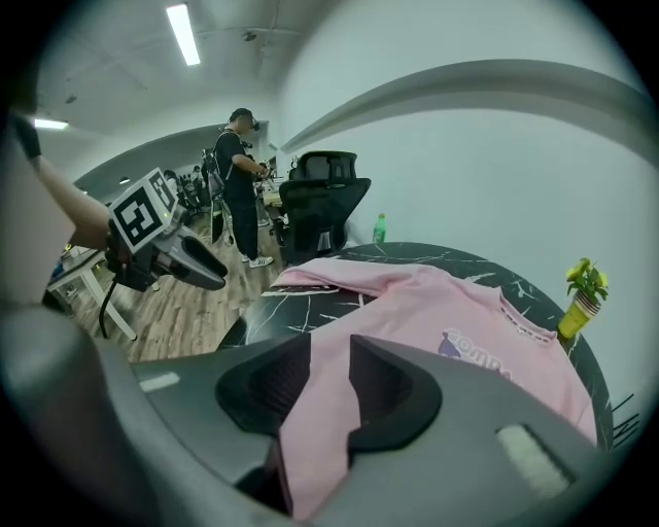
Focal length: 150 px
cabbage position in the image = not visible
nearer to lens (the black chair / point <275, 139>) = the black chair
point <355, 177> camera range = 31.8 in
